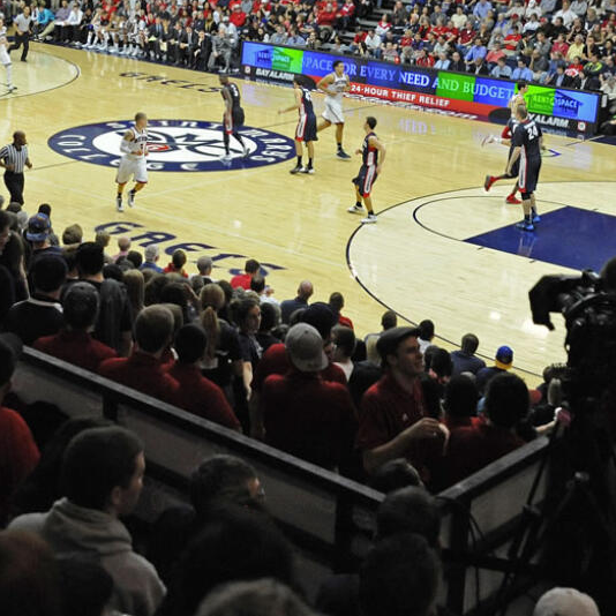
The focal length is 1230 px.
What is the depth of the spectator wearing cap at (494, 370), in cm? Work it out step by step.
Edge pixels: (512, 349), (478, 390)
Physical size ≈ 38.5 cm
Size in the image = sqrt((512 - 478)^2 + (390 - 349)^2) = 53 px
Distance from the camera = focal length * physical size / size in the image = 1230 * 38.5 / 53 = 893.5 cm
